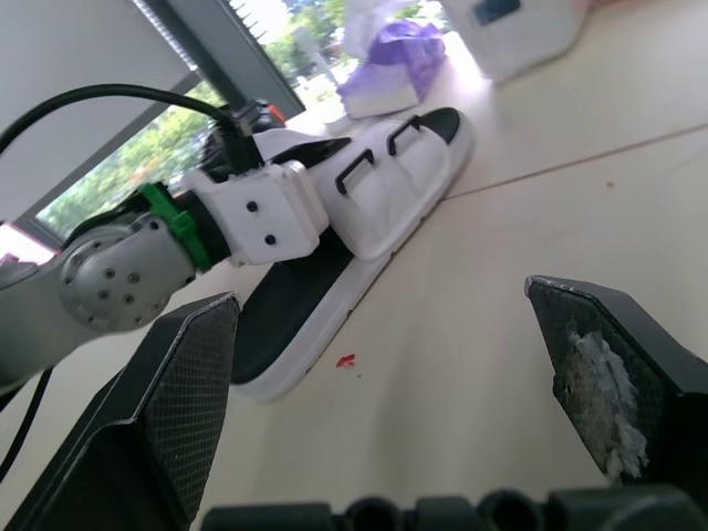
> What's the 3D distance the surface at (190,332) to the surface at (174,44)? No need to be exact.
99 cm
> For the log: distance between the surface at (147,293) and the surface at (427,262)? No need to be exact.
15 cm
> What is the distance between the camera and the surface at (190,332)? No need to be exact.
7 cm
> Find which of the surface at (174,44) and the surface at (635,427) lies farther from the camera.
the surface at (174,44)
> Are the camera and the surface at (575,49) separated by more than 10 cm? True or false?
true
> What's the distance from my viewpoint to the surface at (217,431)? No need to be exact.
8 cm
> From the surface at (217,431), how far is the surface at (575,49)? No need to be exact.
33 cm
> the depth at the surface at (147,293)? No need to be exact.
23 cm
